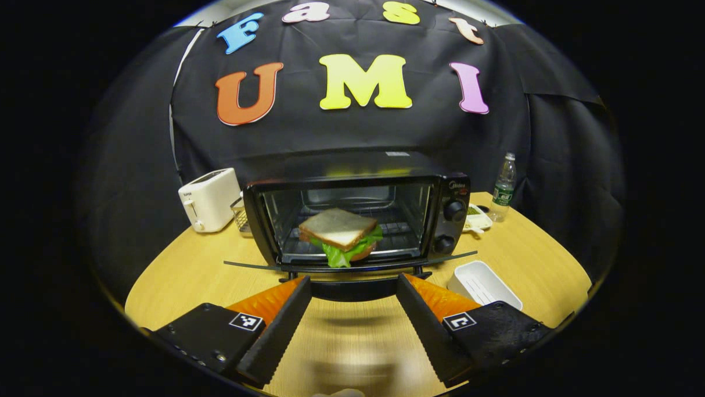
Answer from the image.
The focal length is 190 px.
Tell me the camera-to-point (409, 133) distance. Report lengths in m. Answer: 0.596
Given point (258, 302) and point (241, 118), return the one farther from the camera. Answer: point (241, 118)
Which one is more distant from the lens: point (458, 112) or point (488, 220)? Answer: point (458, 112)
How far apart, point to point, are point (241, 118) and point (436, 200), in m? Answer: 0.689
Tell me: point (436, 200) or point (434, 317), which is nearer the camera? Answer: point (434, 317)
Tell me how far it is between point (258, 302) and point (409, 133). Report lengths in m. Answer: 0.662
